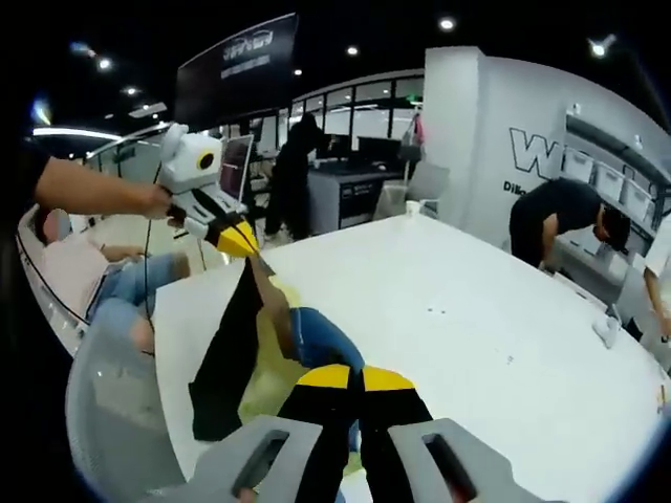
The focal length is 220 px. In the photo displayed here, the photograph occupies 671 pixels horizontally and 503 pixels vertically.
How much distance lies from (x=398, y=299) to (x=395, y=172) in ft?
7.504

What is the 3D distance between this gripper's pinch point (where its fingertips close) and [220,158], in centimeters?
27.6

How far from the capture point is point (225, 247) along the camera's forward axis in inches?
8.83

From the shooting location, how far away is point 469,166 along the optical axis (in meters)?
1.999

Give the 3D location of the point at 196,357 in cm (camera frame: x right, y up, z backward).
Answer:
(-29.0, -18.3, -32.3)

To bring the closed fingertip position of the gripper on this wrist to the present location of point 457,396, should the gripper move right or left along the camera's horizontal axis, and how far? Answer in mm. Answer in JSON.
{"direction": "right", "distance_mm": 176}

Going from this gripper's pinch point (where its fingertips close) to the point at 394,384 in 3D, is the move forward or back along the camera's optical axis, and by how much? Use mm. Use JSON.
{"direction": "back", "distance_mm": 42}

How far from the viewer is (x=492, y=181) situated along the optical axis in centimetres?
198.8

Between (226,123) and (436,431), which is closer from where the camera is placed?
(436,431)

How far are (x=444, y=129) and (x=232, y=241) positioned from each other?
2.614m

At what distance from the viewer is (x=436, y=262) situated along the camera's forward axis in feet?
2.224

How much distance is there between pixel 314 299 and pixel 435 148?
95.71 inches

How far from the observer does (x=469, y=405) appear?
0.277 meters

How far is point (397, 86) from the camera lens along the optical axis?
2.807 metres

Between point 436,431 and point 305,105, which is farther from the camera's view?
point 305,105

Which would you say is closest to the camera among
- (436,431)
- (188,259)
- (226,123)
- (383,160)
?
(436,431)

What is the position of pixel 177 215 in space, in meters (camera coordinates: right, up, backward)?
(-0.211, 0.059, -0.211)

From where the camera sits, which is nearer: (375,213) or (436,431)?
(436,431)

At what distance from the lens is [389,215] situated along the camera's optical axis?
229.3 cm

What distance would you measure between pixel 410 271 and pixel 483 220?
2.169 meters

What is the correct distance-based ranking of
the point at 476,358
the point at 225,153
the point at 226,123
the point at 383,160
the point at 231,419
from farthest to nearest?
the point at 383,160, the point at 225,153, the point at 226,123, the point at 476,358, the point at 231,419

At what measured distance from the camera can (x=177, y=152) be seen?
17.5 cm

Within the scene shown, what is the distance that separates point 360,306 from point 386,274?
0.156 metres

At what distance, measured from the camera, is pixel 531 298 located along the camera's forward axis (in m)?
0.524

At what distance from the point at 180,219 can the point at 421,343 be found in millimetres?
455

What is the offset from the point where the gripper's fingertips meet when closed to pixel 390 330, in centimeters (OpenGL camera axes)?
(7.5, -8.4, -30.5)

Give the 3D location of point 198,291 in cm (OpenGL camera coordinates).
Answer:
(-39.3, -7.7, -48.5)
